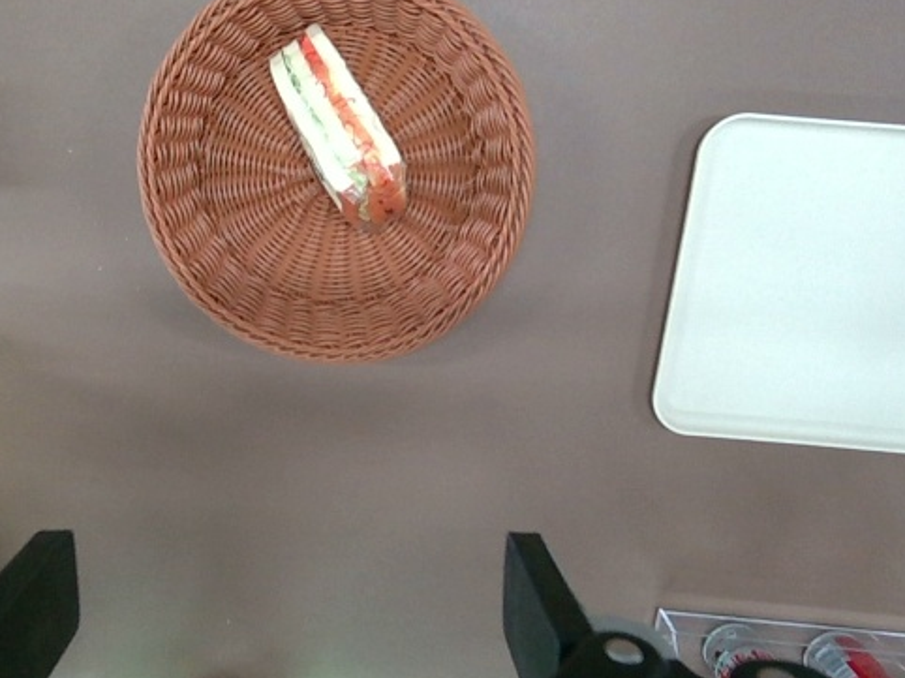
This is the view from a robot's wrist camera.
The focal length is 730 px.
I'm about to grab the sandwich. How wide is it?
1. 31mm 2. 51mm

2. 51mm

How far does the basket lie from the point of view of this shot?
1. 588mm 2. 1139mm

1. 588mm

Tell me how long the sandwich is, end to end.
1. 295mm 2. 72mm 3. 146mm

3. 146mm

